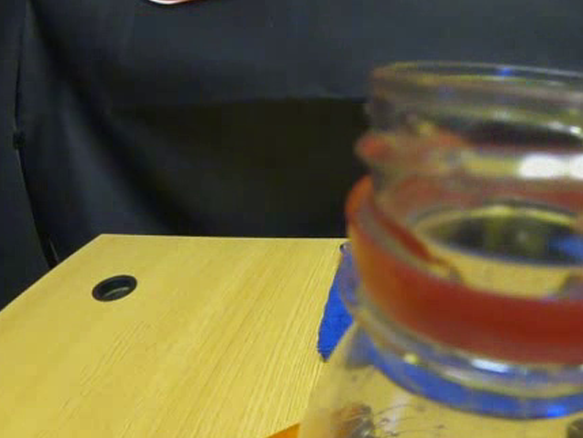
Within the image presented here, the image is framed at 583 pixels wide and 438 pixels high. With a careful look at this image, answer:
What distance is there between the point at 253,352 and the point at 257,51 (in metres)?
0.333

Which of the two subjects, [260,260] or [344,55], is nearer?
[344,55]

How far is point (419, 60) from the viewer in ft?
1.233

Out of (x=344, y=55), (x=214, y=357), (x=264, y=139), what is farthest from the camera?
(x=264, y=139)

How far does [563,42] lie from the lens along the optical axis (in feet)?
1.031

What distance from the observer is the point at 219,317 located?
38.0cm

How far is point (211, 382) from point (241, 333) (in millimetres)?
65

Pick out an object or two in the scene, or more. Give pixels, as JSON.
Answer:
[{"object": "water bottle", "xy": [495, 374]}]

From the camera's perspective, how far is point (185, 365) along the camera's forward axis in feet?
1.048

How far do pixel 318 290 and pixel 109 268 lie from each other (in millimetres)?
287

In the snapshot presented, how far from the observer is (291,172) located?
48.9cm

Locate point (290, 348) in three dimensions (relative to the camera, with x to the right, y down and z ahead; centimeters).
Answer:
(-0.6, 11.0, 32.3)

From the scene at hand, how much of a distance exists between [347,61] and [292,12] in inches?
3.53

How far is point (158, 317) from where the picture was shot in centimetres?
39.4

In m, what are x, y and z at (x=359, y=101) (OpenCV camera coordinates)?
(0.061, -0.132, 0.416)

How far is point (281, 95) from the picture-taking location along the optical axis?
0.448 metres

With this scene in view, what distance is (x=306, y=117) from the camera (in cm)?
44.9

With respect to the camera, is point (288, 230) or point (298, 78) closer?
point (298, 78)
